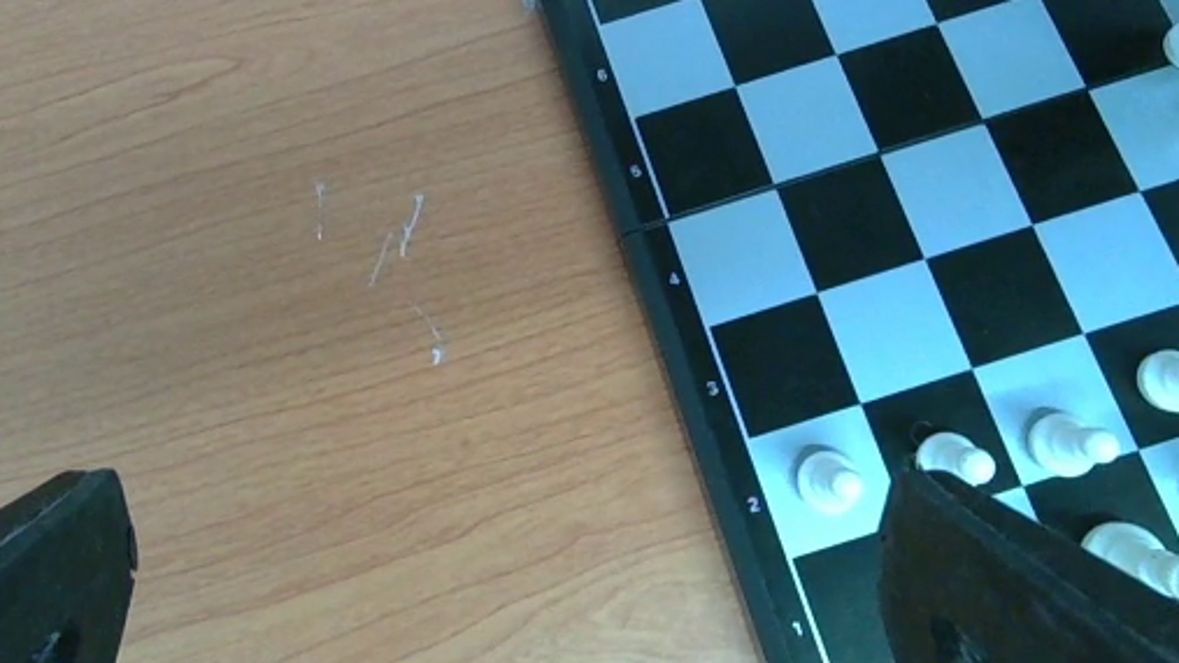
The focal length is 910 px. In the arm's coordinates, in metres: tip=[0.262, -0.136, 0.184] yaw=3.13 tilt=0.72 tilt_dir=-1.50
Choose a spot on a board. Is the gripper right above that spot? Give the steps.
Board: at (917, 182)
Where the gripper would land: (545, 486)
Error right in the image ≈ 0.107 m
Error up in the image ≈ 0.083 m
Image right, in the arm's axes = (cos(yaw), sin(yaw)) = (cos(3.13), sin(3.13)) = (-1.000, 0.012)
Image up, in the arm's axes = (-sin(yaw), cos(yaw)) = (-0.012, -1.000)
Move = error right × image right + error up × image up = 0.107 × (-1.000, 0.012) + 0.083 × (-0.012, -1.000) = (-0.108, -0.082) m
Goal = tip + move = (0.262, -0.136) + (-0.108, -0.082) = (0.154, -0.218) m
Length of the move = √((-0.108)² + (-0.082)²) = 0.136 m
Lined up (within 0.02 m)? 0.136 ≥ 0.02, so no
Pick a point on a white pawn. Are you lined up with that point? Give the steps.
White pawn: at (1175, 382)
Where the gripper would land: (545, 486)
Error right in the image ≈ 0.163 m
Error up in the image ≈ 0.026 m
Image right, in the arm's axes = (cos(yaw), sin(yaw)) = (cos(3.13), sin(3.13)) = (-1.000, 0.012)
Image up, in the arm's axes = (-sin(yaw), cos(yaw)) = (-0.012, -1.000)
Move = error right × image right + error up × image up = 0.163 × (-1.000, 0.012) + 0.026 × (-0.012, -1.000) = (-0.163, -0.024) m
Goal = tip + move = (0.262, -0.136) + (-0.163, -0.024) = (0.099, -0.160) m
Length of the move = √((-0.163)² + (-0.024)²) = 0.165 m
Lined up (within 0.02 m)? 0.165 ≥ 0.02, so no
